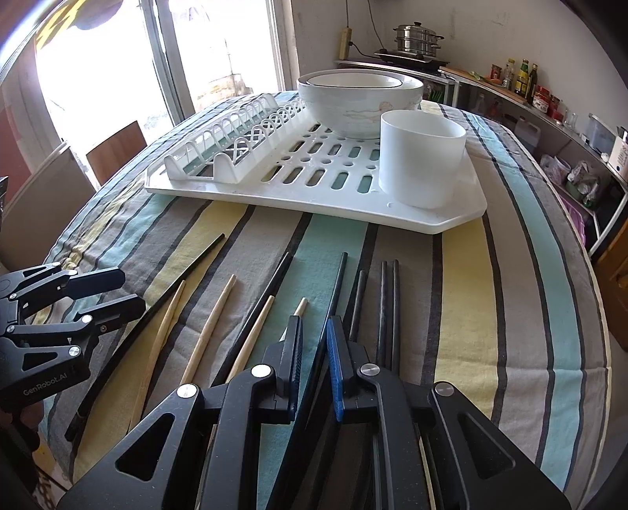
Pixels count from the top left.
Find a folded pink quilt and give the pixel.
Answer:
no folded pink quilt in this image
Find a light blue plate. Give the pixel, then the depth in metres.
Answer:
not in the image
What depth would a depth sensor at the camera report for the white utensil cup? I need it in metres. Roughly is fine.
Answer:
~0.14 meters
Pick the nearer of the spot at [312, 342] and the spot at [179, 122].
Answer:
the spot at [312, 342]
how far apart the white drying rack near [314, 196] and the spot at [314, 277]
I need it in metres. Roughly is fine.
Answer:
~0.07 meters
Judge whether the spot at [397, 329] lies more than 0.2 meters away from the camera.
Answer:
nope
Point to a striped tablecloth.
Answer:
[510, 313]
